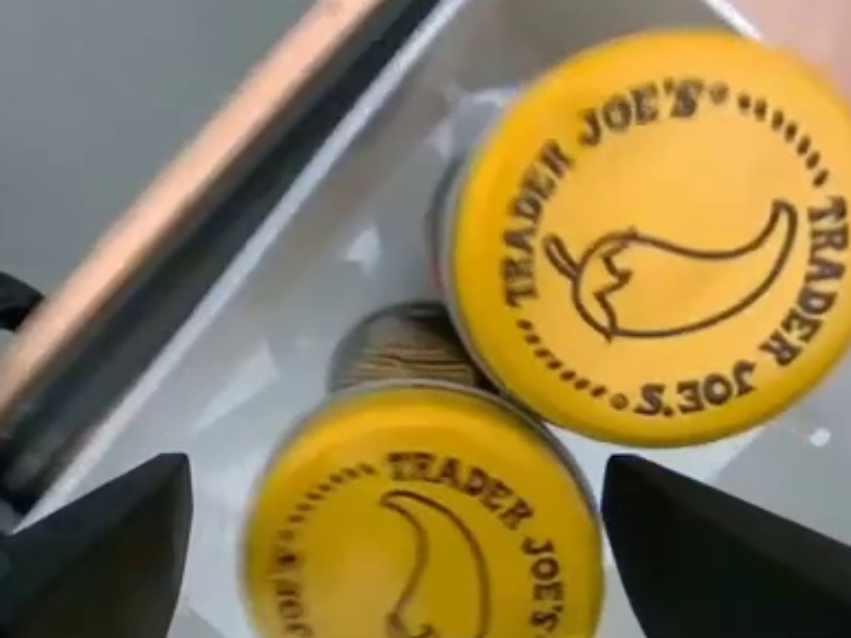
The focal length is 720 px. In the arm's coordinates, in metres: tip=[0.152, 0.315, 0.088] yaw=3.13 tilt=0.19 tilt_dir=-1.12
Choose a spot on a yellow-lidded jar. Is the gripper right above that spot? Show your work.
Yellow-lidded jar: at (423, 559)
Where the gripper would land: (401, 494)
Gap right in the image ≈ 0.003 m
Gap up in the image ≈ -0.001 m
Image right, in the arm's axes = (cos(yaw), sin(yaw)) = (cos(3.13), sin(3.13)) = (-1.000, 0.012)
Image up, in the arm's axes = (-sin(yaw), cos(yaw)) = (-0.012, -1.000)
Move = gap right · image right + gap up · image up = 0.003 · (-1.000, 0.012) + (-0.001) · (-0.012, -1.000) = (-0.003, 0.001) m
Target = tip + move = (0.152, 0.315) + (-0.003, 0.001) = (0.149, 0.316) m
Length of the move = √((-0.003)² + 0.001²) = 0.003 m
Lined up (within 0.02 m)? 0.003 < 0.02, so yes
